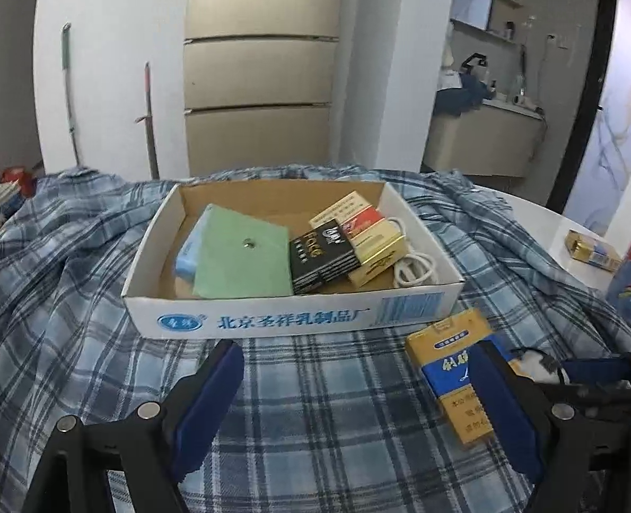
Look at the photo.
I want to know how far the point at (490,177) is from the camera. Answer: ~188.8 cm
What's the distance to the point at (580,179) from the camera position? Answer: ~141.8 cm
From the camera, how far is the point at (171,268)? Answer: ~27.2 cm
Estimate the distance between the camera and the point at (314,340). Answer: ~22.5 cm
how far away is the point at (576,59) from the camera in this shot Answer: ~118.7 cm
Assess if the point at (470,224) is at a larger distance from the camera than the point at (187,310). Write 1 for yes and 0 for no. Answer: 1
